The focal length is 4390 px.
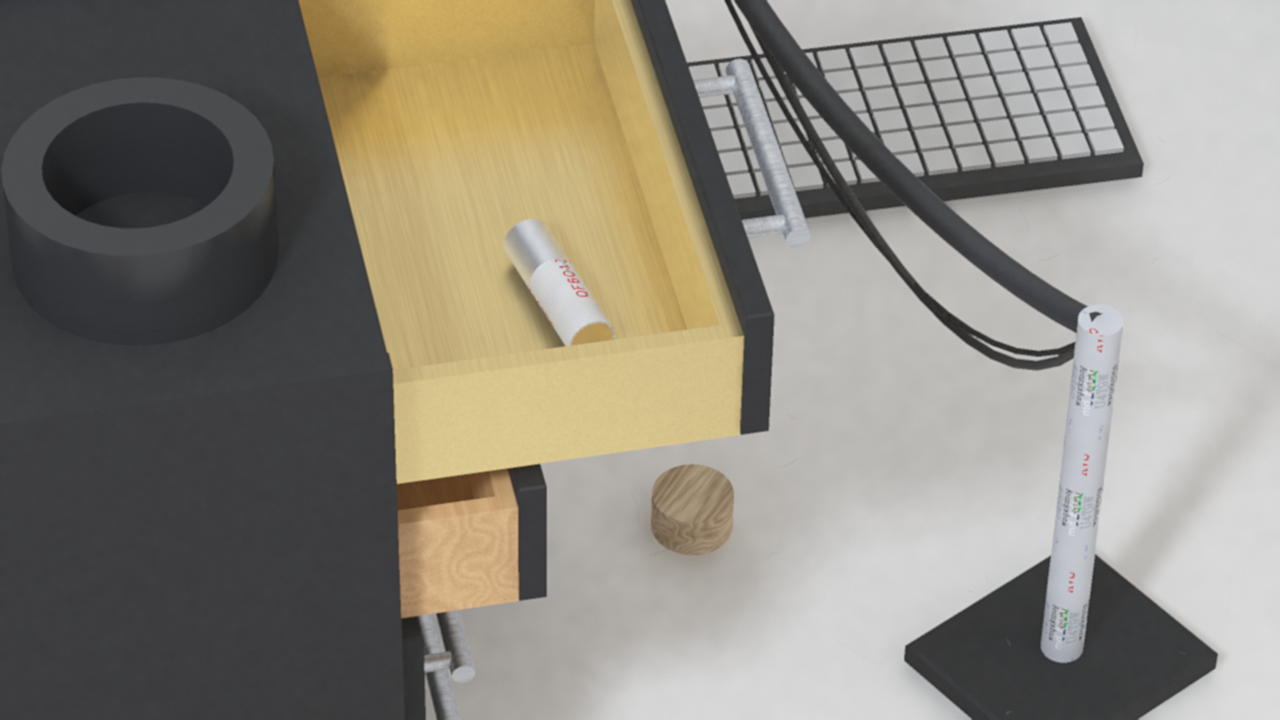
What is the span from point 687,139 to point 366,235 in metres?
0.15

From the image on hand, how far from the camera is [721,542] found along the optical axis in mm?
2230

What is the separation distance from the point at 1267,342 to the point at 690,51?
388mm

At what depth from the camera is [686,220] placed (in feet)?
6.00

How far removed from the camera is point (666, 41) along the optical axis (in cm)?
189.5

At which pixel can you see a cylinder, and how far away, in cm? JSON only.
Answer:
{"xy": [692, 509], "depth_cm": 221.8}

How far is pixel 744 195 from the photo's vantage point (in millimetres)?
2404

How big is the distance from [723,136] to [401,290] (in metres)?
0.59

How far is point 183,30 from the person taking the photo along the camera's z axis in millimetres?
1877

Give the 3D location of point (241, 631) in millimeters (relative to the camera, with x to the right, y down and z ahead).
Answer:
(-164, 112, 1811)

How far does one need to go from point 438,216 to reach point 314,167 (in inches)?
4.23

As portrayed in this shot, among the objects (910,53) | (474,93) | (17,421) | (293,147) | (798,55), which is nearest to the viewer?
(17,421)

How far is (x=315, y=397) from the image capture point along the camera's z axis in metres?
1.73

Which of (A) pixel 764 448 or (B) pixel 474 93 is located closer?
(B) pixel 474 93

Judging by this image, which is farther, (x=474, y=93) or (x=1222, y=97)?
(x=1222, y=97)

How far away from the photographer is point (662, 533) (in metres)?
2.23

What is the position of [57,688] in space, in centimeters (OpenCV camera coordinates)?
(-24.0, 13.5, 181.1)

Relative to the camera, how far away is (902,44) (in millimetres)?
2498
